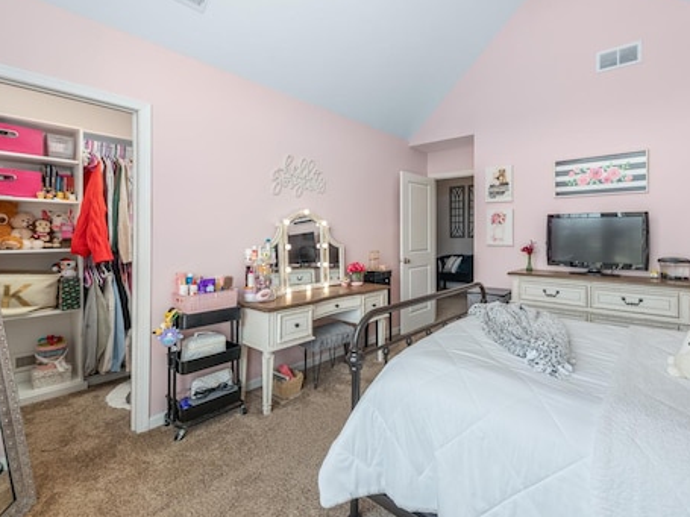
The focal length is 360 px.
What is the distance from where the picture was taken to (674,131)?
8.49 feet

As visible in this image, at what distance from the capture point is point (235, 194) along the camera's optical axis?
2.94 meters

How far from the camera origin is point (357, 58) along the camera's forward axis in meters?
3.02

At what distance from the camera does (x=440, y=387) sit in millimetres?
1290

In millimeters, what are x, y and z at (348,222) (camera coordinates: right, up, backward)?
(70, 392, -3773)

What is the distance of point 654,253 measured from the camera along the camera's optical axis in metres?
2.79

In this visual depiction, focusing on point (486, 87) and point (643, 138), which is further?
point (486, 87)

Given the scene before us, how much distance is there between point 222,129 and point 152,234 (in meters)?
0.91

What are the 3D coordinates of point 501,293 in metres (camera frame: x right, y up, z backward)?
(1.59, -0.34, -3.47)

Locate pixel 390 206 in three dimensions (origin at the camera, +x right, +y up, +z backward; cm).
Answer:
(57, 62, -421)

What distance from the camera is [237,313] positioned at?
271 cm

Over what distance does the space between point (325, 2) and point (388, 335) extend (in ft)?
9.63

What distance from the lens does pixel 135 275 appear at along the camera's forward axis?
2.58m

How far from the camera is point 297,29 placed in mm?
2620

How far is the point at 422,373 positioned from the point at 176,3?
2.54 metres

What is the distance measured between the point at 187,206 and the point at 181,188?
0.42 ft

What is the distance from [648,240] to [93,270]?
4659 mm

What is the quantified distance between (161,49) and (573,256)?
12.0 feet

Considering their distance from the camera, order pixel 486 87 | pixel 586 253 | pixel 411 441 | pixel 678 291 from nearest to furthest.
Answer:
pixel 411 441
pixel 678 291
pixel 586 253
pixel 486 87

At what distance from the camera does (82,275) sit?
330 centimetres

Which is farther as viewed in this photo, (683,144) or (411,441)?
(683,144)

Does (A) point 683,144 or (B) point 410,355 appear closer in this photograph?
(B) point 410,355

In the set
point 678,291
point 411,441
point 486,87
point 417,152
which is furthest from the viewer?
point 417,152
